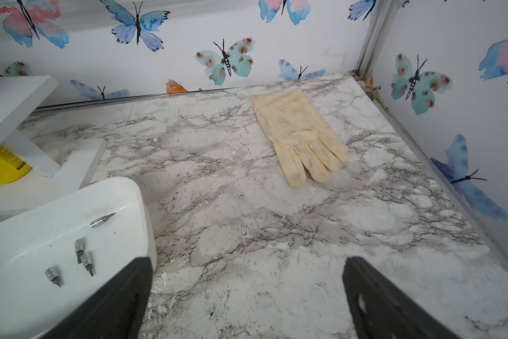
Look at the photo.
Q: If this photo were flipped horizontally, would the cream glove appear on the left or right side of the gripper?
A: left
Q: If the right half of the photo were blacked out, could you still see the part of the white stand at (8, 97)?
A: yes
